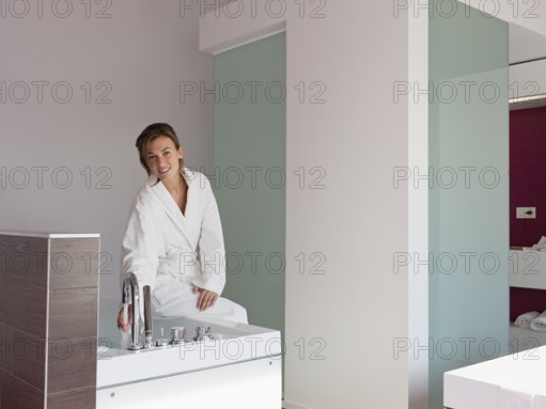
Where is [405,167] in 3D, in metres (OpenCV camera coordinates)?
(0.62, -0.17, 2.76)

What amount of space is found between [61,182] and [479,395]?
118 inches

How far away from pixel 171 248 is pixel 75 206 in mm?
1528

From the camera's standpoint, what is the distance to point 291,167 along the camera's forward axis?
3.37m

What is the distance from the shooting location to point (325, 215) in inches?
125

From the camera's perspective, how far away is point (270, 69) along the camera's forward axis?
3.61 meters

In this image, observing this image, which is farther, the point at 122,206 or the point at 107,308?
the point at 122,206

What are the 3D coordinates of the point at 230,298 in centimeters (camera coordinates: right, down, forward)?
(-28, 61, 386)

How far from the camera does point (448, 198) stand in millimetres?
2943

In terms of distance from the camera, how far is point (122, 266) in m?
2.27

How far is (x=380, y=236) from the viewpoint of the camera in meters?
2.87

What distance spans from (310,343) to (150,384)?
5.06ft

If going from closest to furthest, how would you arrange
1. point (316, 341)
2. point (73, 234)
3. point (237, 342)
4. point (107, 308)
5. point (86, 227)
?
point (73, 234)
point (237, 342)
point (107, 308)
point (316, 341)
point (86, 227)

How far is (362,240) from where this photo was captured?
296 cm

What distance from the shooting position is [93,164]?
12.4ft

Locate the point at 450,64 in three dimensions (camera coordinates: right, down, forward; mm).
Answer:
(901, -711, 2998)

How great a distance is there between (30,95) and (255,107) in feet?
4.37

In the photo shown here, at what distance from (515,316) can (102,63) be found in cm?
344

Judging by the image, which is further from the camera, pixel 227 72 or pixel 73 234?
pixel 227 72

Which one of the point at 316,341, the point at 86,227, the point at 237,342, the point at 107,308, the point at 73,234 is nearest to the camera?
the point at 73,234

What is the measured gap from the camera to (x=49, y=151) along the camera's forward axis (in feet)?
11.7

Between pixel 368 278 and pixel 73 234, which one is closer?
pixel 73 234

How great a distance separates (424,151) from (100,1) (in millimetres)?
2341
